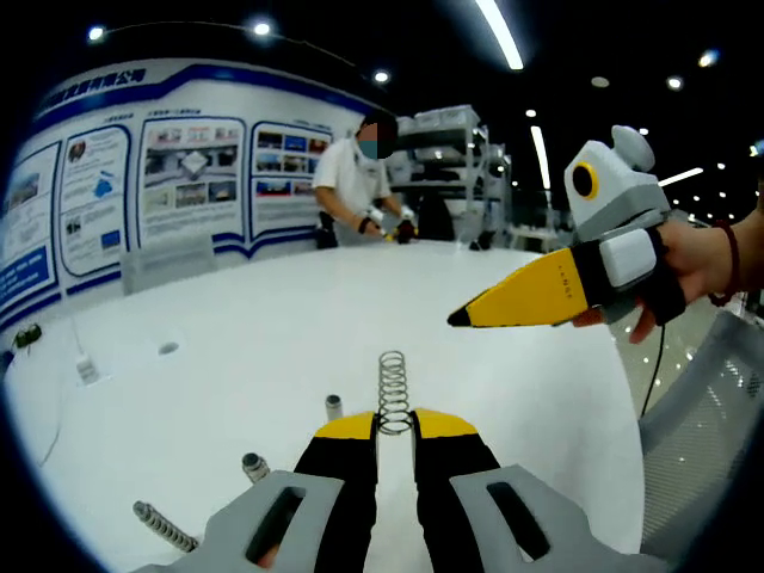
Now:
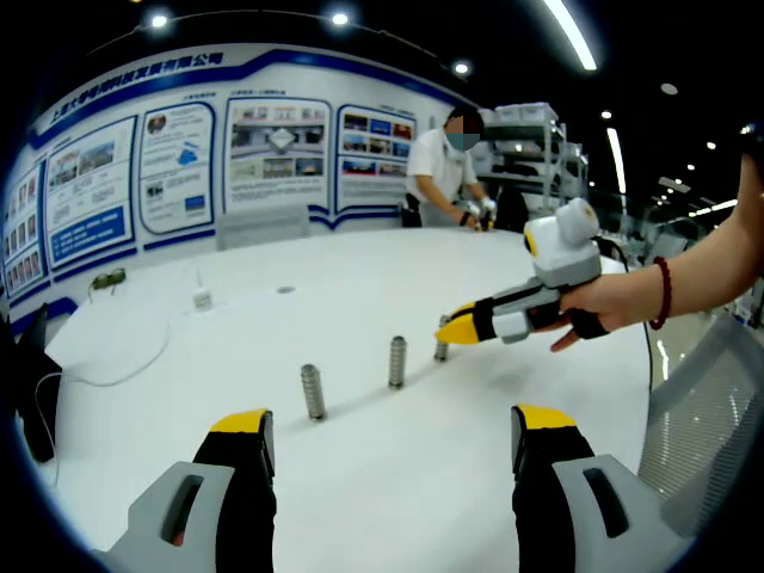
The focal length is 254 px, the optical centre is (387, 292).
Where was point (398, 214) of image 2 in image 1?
[314, 234]
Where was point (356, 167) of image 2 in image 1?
[270, 188]
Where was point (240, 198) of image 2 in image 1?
[155, 231]
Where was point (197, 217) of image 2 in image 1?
[114, 255]
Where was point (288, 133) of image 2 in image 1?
[201, 155]
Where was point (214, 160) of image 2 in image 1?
[128, 190]
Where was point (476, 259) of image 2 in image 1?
[395, 278]
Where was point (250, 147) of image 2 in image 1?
[163, 173]
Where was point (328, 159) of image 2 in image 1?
[242, 181]
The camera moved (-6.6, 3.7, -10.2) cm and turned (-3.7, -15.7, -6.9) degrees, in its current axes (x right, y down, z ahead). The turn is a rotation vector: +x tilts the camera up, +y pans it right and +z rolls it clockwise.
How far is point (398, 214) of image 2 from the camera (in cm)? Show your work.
In image 1: (314, 234)
Lens distortion: small
Corrected for the turn = (314, 234) rotated by (3.7, 15.7, 6.9) degrees = (393, 215)
Disparity in x = 393 - 398 = -5 px, too small to triangulate
Estimated depth ≈ 272.1 cm
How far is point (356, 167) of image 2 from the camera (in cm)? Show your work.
In image 1: (270, 188)
Lens distortion: too large to triangulate
Estimated depth ≈ 222.7 cm
